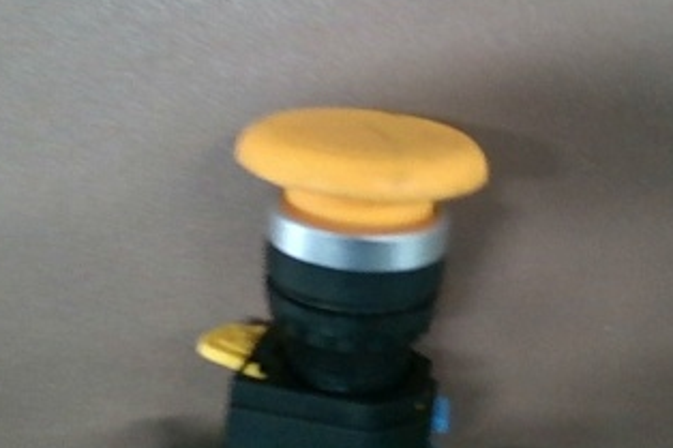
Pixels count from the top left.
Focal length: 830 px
Q: Longest visible extent of the yellow button at pixel column 350, row 168 (inches)?
A: 1.4 inches
